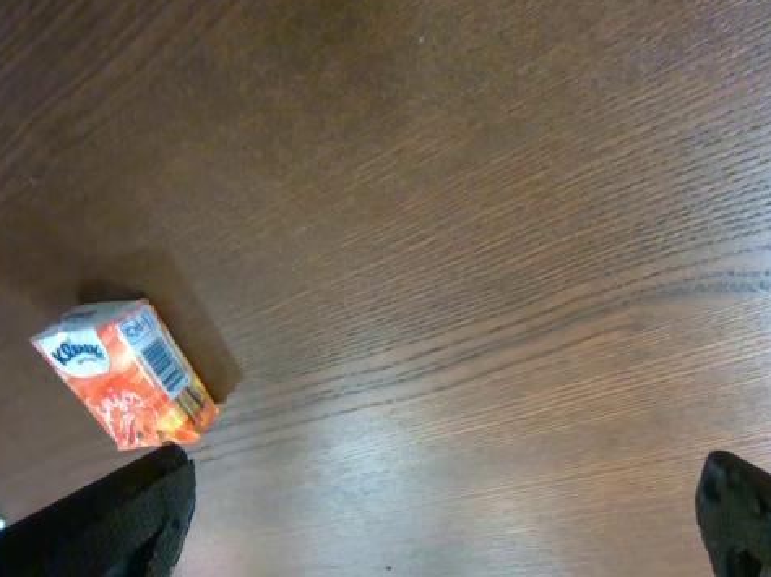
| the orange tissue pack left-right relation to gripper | Left. |
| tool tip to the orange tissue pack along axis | 5.2 in. |
